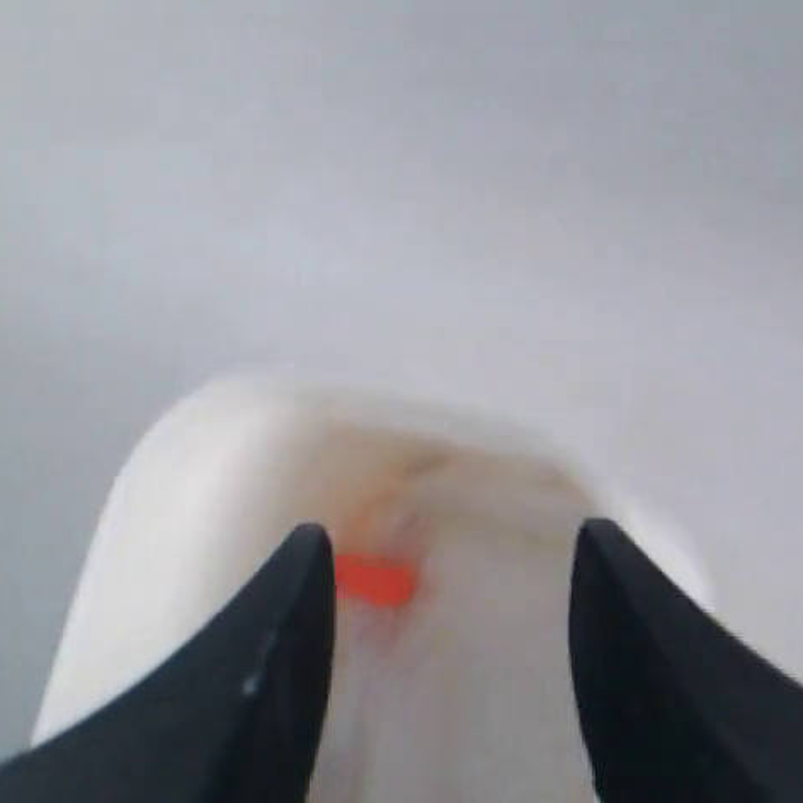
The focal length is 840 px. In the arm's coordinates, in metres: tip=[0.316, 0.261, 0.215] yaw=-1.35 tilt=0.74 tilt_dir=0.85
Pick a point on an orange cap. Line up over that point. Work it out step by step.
Orange cap: at (376, 579)
Going straight down, the gripper lands at: (733, 569)
Error right in the picture ≈ -0.140 m
Error up in the picture ≈ -0.008 m
Picture right, in the arm's axes = (cos(yaw), sin(yaw)) = (cos(-1.35), sin(-1.35)) = (0.219, -0.976)
Picture up, in the arm's axes = (-sin(yaw), cos(yaw)) = (0.976, 0.219)
Move = error right * picture right + error up * picture up = -0.140 * (0.219, -0.976) + (-0.008) * (0.976, 0.219) = (-0.038, 0.135) m
Target = tip + move = (0.316, 0.261) + (-0.038, 0.135) = (0.278, 0.396) m
Distance to move = sqrt((-0.038)^2 + 0.135^2) = 0.140 m
Lined up already (within 0.02 m)? 0.140 >= 0.02, so no
